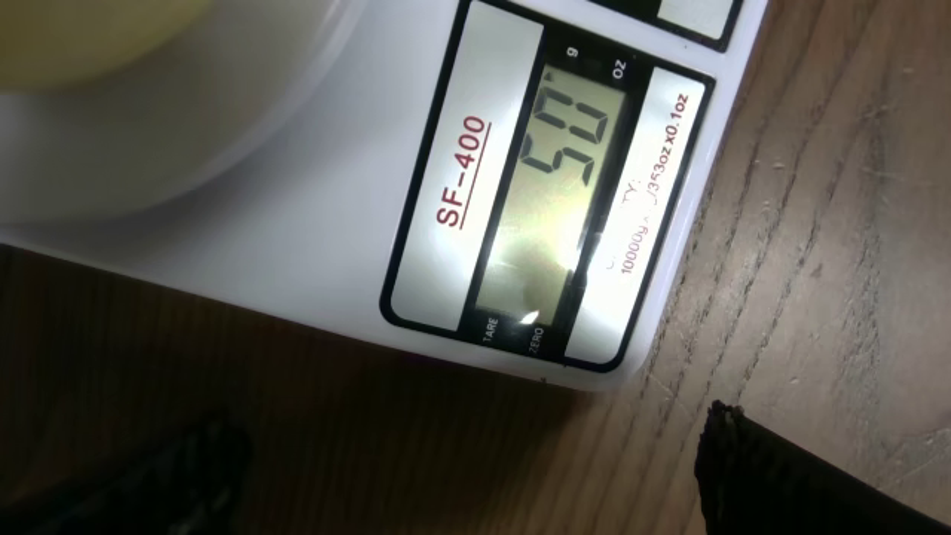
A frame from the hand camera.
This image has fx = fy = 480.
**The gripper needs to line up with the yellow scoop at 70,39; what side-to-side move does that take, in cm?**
6.2 cm left.

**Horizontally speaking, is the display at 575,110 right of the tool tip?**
Yes.

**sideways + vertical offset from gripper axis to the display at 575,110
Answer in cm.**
2.1 cm right, 5.8 cm up.

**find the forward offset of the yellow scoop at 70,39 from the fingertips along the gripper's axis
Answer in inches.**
Approx. 0.4 in.

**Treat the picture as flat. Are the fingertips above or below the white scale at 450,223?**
Below.

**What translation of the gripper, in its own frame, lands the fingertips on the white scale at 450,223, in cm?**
0.5 cm left, 3.7 cm up, 2.3 cm forward.

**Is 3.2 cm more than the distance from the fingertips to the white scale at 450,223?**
No.

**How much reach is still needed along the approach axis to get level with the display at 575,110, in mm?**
Approx. 33 mm.

